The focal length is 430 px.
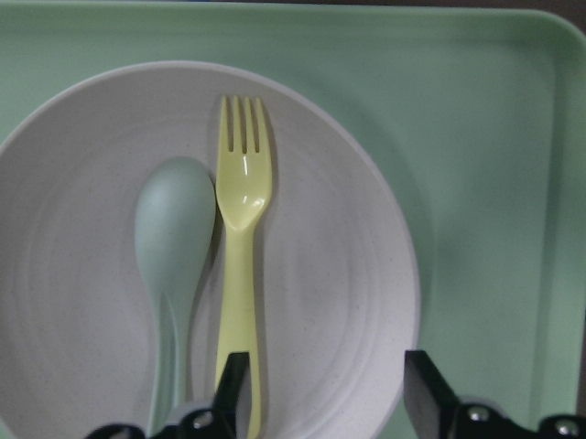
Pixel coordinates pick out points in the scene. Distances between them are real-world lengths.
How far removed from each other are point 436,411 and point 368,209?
86 millimetres

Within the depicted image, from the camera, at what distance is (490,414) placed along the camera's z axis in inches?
4.25

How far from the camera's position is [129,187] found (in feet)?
0.638

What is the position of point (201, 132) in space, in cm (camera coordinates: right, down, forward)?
(-4.1, -4.0, 18.9)

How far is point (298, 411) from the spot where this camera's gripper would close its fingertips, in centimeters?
5.6

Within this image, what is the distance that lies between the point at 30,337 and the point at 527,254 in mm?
233

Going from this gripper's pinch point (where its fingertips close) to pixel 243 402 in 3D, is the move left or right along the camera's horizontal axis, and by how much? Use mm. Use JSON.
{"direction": "left", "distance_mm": 29}

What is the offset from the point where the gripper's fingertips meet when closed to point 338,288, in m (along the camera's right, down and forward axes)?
(0.008, -0.027, 0.035)

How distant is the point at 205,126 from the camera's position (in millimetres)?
189

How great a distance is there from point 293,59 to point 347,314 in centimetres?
11.8

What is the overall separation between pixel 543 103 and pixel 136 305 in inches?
8.19

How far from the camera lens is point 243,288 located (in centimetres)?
19.0

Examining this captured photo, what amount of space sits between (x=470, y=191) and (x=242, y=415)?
0.137 meters

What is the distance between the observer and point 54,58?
0.196 m

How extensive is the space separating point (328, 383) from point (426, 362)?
6.9 centimetres

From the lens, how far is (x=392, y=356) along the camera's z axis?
182mm

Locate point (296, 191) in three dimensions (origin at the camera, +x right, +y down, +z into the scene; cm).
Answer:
(0.1, -1.3, 19.2)

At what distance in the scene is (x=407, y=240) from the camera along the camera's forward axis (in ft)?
0.571

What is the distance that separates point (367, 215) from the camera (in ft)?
0.600

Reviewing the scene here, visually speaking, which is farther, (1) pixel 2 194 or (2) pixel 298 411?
(2) pixel 298 411

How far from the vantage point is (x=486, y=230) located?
0.195m

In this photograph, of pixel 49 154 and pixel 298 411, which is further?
pixel 298 411

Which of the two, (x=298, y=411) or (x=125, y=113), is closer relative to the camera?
(x=125, y=113)

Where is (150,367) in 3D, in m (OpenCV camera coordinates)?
(-0.069, 0.070, 0.203)

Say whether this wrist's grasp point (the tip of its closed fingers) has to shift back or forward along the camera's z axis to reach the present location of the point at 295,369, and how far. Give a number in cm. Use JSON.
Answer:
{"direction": "forward", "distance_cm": 4.1}
